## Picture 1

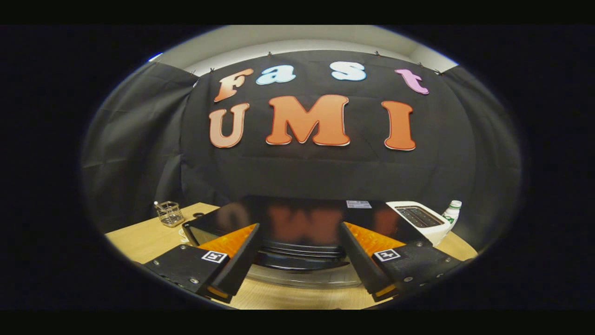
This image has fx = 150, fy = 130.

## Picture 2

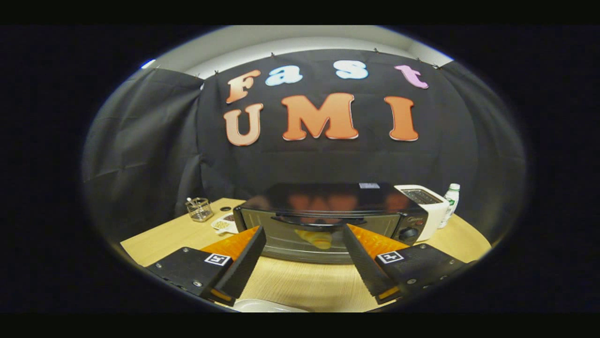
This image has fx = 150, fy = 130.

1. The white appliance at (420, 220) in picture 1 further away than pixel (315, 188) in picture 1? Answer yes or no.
No.
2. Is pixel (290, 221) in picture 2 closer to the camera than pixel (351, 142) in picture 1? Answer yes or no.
Yes.
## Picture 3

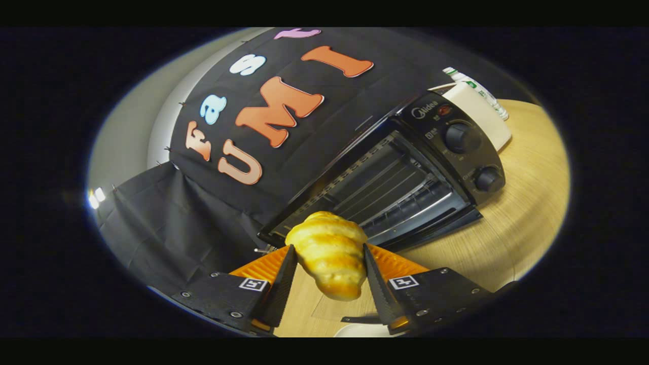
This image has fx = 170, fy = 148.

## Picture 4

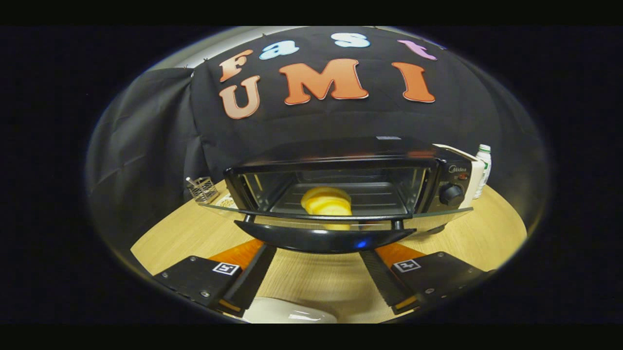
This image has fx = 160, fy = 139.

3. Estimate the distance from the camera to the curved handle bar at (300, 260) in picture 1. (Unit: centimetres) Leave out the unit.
13.7
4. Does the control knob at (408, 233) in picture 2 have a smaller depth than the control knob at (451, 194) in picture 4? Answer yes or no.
No.
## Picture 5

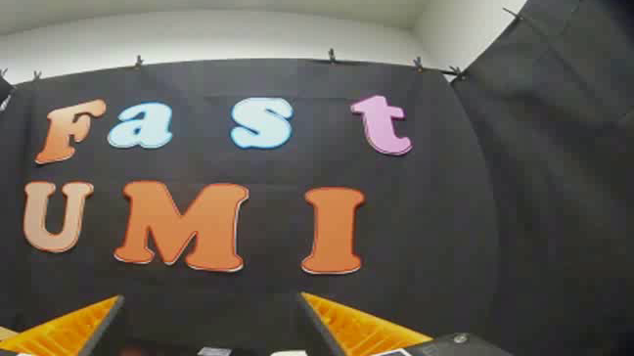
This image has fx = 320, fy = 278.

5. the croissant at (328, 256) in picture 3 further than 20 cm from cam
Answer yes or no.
No.
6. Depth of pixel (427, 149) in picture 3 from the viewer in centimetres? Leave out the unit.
13.0
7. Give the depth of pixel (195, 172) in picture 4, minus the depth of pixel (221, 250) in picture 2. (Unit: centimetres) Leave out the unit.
78.4
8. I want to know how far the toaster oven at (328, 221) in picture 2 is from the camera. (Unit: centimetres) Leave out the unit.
22.0
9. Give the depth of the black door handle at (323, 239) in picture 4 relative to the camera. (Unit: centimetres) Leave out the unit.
9.6
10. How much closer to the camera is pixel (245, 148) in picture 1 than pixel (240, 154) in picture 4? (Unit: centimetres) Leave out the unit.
14.8
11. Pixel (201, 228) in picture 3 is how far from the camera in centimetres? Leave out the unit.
82.0
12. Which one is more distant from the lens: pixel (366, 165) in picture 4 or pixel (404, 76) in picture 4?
pixel (404, 76) in picture 4
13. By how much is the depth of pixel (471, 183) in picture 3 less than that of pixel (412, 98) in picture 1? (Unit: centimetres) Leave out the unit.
36.6
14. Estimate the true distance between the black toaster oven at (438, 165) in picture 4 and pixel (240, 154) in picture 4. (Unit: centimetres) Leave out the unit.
96.2
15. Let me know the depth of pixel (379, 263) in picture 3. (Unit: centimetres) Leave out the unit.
10.1
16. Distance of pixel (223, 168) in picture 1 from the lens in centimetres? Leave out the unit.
79.5
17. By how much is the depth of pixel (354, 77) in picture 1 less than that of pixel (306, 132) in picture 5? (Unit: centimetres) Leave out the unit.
40.8
